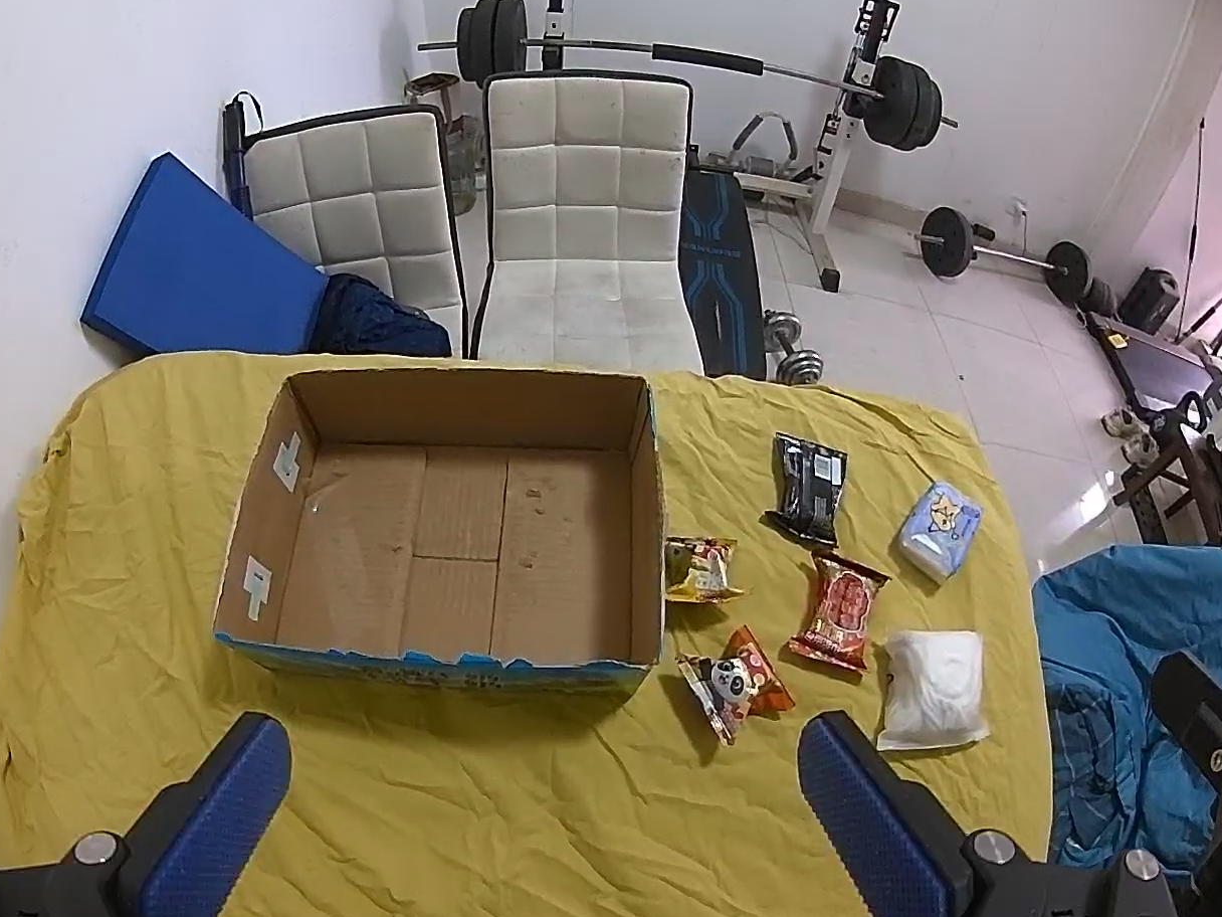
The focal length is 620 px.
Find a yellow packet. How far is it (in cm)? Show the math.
Location: (698, 568)
Edges: (703, 538), (703, 603)
Size in the image = 603 − 538 = 65 px
Actual size ≈ 5.6 cm
Distance from the camera = focal length × actual size ÷ size in the image = 620 × 5.6 ÷ 65 = 53.4 cm
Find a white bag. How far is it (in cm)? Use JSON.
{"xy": [936, 688], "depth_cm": 44.4}
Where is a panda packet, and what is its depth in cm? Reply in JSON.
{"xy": [734, 680], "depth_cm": 46.3}
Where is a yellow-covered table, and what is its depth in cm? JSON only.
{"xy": [497, 816], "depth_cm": 45.2}
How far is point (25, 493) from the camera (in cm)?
53.2
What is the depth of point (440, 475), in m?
0.59
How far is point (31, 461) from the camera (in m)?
0.57
